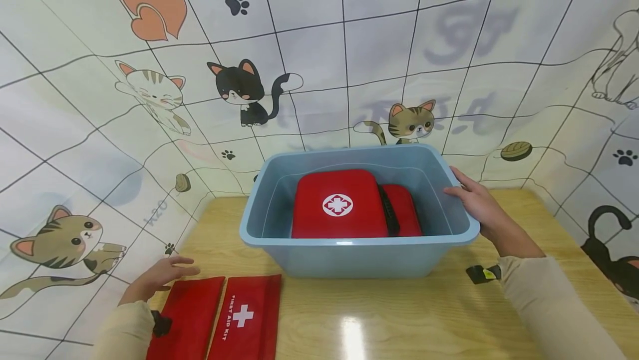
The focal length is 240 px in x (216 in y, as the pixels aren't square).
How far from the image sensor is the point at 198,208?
2.468ft

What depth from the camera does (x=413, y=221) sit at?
53.9 centimetres

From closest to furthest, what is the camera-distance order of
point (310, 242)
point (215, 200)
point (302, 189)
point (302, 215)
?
point (310, 242) < point (302, 215) < point (302, 189) < point (215, 200)

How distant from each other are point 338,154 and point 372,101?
6.07 inches

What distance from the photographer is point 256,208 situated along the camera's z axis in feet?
1.60

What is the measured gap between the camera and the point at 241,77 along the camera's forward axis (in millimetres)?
476

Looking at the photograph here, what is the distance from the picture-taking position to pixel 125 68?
1.458ft

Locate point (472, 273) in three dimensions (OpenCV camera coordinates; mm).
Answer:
(258, 169, 391)

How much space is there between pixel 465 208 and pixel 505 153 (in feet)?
1.14

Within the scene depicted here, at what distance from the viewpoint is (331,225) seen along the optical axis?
1.592 feet

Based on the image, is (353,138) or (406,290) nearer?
(406,290)

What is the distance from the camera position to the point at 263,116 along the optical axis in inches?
21.87

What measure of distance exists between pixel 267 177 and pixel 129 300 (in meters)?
0.35

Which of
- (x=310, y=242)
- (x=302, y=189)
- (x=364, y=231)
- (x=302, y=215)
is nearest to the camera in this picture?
(x=310, y=242)

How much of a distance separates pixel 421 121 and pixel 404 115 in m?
0.05

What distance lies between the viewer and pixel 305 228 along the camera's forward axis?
492 millimetres

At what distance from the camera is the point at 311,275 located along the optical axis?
21.89 inches

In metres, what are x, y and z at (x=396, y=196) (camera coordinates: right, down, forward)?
(0.197, 0.042, 0.578)

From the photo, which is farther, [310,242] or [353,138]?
[353,138]

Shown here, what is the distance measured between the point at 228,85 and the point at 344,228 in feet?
1.33

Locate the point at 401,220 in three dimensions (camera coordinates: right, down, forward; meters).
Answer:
(0.195, 0.098, 0.536)

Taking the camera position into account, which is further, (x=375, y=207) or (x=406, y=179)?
(x=406, y=179)

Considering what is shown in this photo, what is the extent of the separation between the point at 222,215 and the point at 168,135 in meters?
0.30
